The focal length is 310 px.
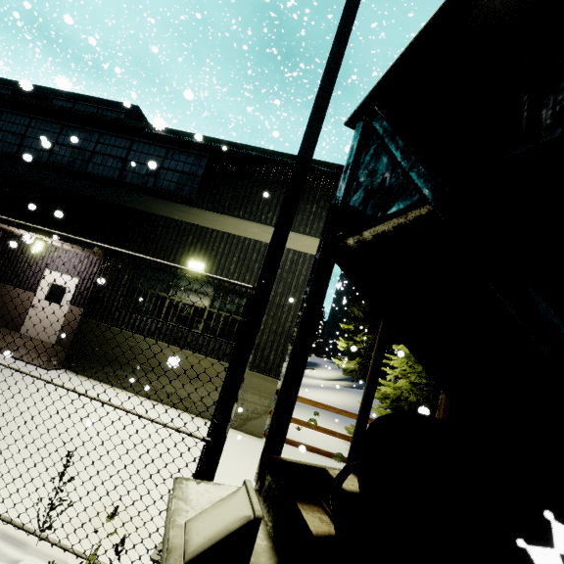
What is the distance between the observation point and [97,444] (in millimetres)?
5299

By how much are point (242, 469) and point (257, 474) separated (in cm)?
453

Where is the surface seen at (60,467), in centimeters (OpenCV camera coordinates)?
(-311, 261, 436)

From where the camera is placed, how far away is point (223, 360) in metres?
8.32

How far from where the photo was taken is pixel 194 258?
9057 mm

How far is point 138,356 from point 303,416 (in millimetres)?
6421

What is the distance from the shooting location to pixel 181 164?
989 cm

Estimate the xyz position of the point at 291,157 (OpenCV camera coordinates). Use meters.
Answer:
(0.29, -3.62, 9.21)

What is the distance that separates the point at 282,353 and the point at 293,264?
2440 mm

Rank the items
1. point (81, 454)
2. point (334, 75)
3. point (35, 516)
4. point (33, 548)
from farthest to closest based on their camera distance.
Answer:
point (81, 454), point (334, 75), point (35, 516), point (33, 548)

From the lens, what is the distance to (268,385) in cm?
812

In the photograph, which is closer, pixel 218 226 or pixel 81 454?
pixel 81 454

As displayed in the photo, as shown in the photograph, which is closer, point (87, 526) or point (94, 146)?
point (87, 526)

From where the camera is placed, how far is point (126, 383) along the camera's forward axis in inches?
336

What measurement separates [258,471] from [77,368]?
876cm

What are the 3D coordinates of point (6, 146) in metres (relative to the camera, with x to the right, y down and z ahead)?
(-9.27, -4.56, 10.75)

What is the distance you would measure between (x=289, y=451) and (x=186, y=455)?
282cm

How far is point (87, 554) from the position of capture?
300 centimetres

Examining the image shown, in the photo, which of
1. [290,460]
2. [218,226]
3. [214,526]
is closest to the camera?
[214,526]

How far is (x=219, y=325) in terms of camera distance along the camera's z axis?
8.73m

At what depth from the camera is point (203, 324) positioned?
8.79 m

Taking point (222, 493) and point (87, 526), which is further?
point (87, 526)

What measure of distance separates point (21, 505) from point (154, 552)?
161 centimetres
